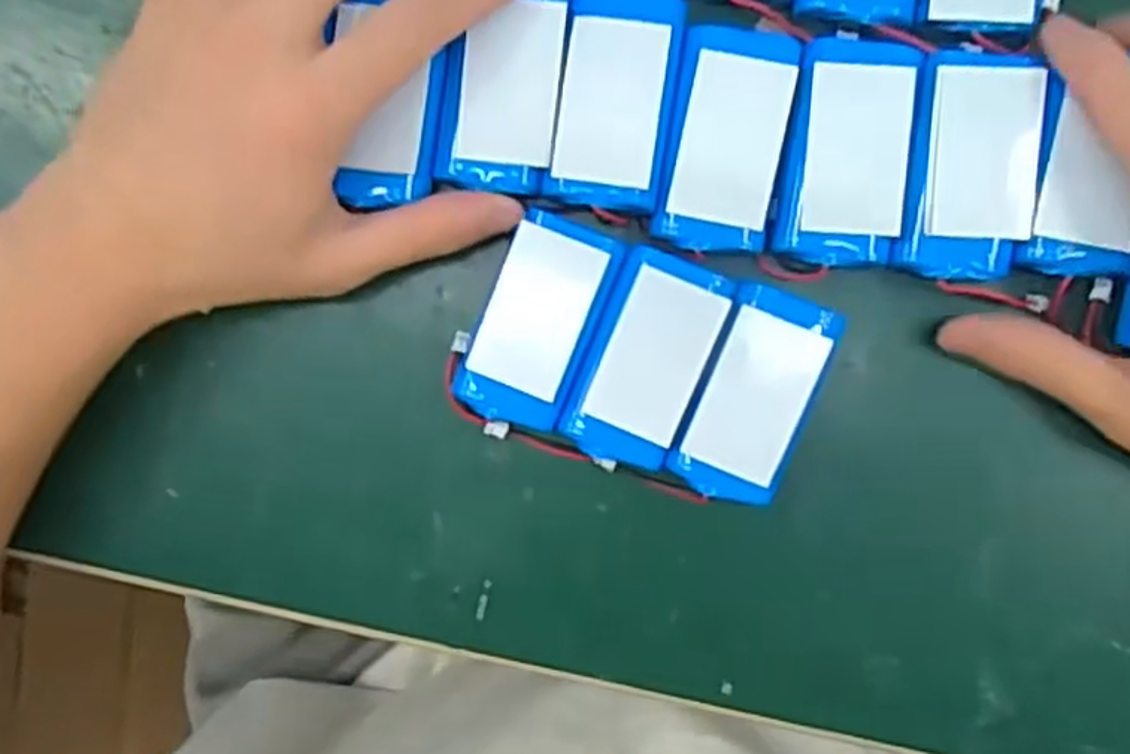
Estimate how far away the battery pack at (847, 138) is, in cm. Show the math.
Opposite edges: (866, 41), (831, 268)
True size ≈ 7.1 cm
Size in the image = √((866 − 831)² + (268 − 41)²) = 230 px
Focal length ≈ 990 px
Depth = focal length × true size ÷ size in the image = 990 × 7.1 ÷ 230 = 30.6 cm
